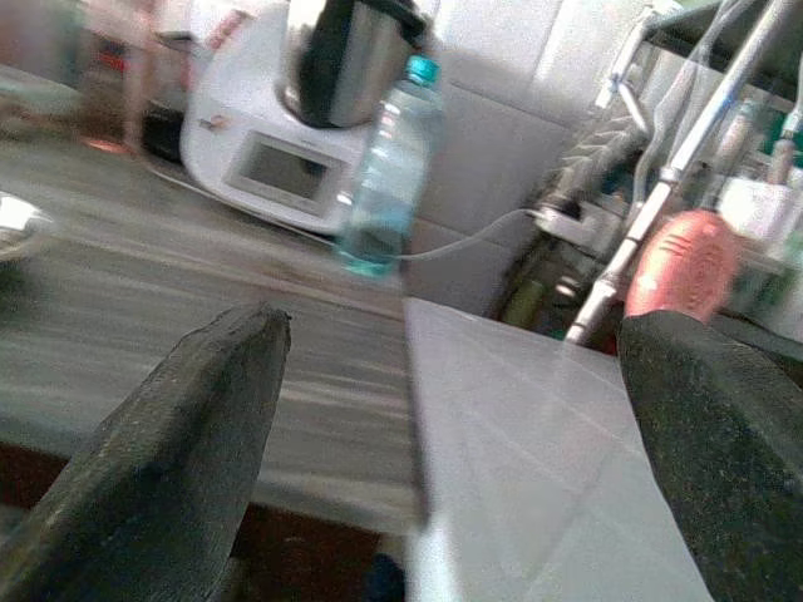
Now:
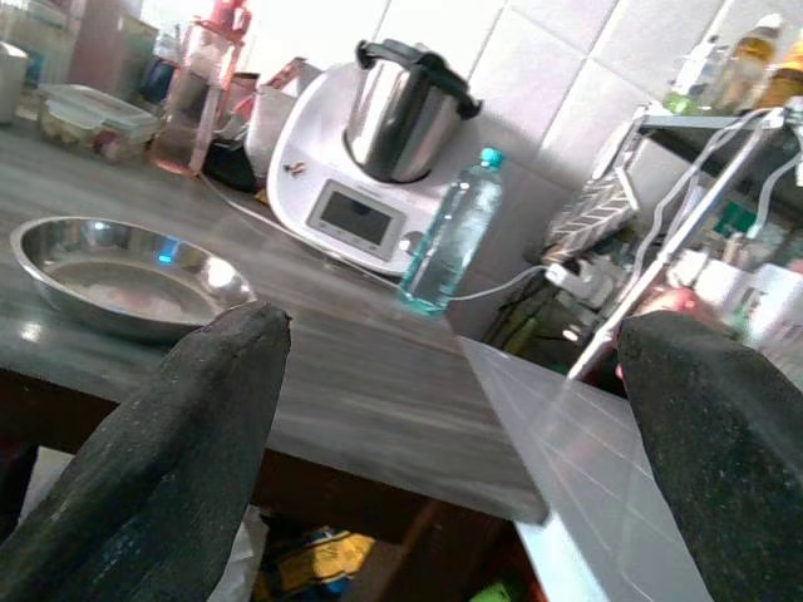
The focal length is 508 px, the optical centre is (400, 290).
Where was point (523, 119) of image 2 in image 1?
[506, 53]
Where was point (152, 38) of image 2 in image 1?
[76, 9]
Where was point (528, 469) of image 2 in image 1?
[425, 453]
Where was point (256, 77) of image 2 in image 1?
[189, 37]
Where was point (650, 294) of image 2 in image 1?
[659, 225]
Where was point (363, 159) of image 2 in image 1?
[295, 106]
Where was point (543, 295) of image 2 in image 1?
[540, 249]
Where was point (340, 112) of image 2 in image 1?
[270, 57]
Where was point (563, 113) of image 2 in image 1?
[554, 37]
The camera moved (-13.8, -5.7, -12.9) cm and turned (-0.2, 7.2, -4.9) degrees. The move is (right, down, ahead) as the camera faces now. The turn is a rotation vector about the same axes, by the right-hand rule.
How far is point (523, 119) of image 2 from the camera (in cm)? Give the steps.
Match in image 1: (506, 53)
Lens distortion: small
Corrected for the turn = (506, 53) rotated by (0.2, -7.2, 4.9) degrees = (460, 63)
Parallax in x = 460 - 523 = -63 px
Pixels from centre = 460 - 400 = 60 px
Depth = (focal length * move right - pixels from centre * move ahead) / parallax = (508 * (-13.8) - 60 * (-12.9)) / (-63) = (-7010.4 - (-774)) / (-63) = -6236.4 / (-63) = 99.0 cm
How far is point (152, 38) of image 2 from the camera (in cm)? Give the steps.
Match in image 1: (76, 9)
Lens distortion: small
Corrected for the turn = (76, 9) rotated by (0.2, -7.2, 4.9) degrees = (6, -52)
Parallax in x = 6 - 152 = -146 px
Pixels from centre = 6 - 400 = -394 px
Depth = (focal length * move right - pixels from centre * move ahead) / parallax = (508 * (-13.8) - (-394) * (-12.9)) / (-146) = (-7010.4 - 5082.6) / (-146) = -12093 / (-146) = 82.8 cm
